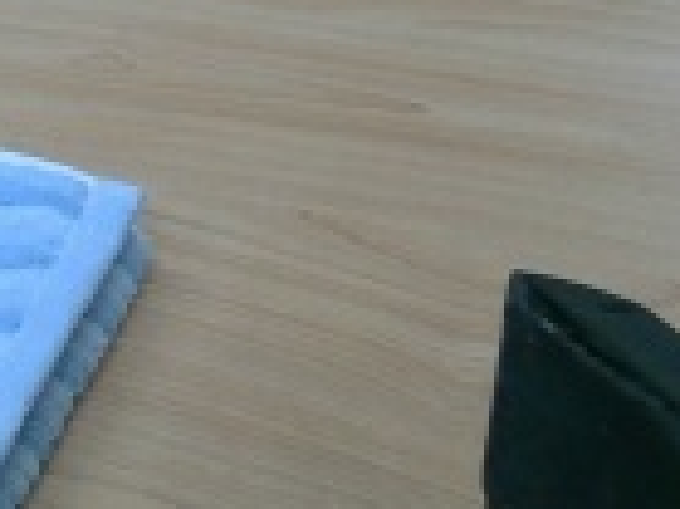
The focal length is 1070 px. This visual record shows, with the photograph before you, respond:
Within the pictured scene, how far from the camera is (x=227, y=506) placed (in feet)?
0.736

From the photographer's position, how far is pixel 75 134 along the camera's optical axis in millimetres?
311

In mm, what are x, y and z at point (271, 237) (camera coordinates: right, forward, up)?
(-19, 286, 5)

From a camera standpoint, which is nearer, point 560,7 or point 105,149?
point 105,149

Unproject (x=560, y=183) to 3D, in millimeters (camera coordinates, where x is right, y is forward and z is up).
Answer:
(58, 312, 19)

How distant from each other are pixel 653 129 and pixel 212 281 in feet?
0.464

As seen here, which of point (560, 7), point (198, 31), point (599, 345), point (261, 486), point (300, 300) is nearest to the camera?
point (599, 345)

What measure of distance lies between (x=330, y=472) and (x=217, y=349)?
0.139 ft

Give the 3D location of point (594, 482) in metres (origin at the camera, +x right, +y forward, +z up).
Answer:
(0.019, 0.086, -0.017)

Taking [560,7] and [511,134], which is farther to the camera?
[560,7]

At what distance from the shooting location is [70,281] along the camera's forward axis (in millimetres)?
235

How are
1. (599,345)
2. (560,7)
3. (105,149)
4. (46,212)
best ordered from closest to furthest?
(599,345) < (46,212) < (105,149) < (560,7)

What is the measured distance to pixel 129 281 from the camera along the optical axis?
0.256 metres

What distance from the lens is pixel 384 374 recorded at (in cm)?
25.6

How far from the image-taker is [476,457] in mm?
241

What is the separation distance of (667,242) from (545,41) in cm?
9.4

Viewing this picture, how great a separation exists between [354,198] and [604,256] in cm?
6.5

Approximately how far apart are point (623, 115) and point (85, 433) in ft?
0.624

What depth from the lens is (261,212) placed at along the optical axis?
293 millimetres

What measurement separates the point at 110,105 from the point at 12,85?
0.034 m

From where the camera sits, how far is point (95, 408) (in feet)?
0.783

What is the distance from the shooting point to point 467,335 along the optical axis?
0.876 ft

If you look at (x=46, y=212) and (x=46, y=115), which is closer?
(x=46, y=212)
